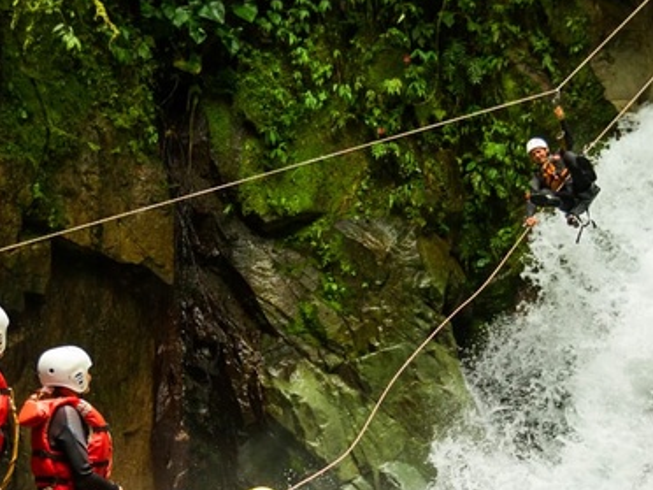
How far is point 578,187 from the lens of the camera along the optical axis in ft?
40.1

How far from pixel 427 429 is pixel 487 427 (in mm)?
749

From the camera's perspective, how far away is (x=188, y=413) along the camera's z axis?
1283 cm

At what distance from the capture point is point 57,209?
1170 centimetres

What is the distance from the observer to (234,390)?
12.8 metres

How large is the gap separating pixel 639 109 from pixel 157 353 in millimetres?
8337

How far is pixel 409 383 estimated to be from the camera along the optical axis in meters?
13.0

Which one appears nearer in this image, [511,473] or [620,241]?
[511,473]

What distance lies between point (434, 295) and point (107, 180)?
4.05 meters

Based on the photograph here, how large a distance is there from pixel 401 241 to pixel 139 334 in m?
3.28

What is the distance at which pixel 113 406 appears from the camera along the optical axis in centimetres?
1222

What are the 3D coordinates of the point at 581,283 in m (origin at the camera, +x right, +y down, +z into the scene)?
(3.20, 0.49, 14.44)

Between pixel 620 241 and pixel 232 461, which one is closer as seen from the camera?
pixel 232 461

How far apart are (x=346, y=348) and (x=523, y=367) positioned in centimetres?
238

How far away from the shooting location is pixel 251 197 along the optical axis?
13.3m

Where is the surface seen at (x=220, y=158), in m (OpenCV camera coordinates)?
(-1.21, -0.98, 13.36)

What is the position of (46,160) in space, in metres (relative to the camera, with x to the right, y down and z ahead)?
(-2.80, -0.84, 11.74)

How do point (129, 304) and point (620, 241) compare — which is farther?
point (620, 241)

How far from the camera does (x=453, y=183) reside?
14.6 metres

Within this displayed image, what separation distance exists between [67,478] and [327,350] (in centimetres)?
712

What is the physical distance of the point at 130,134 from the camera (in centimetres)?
1266
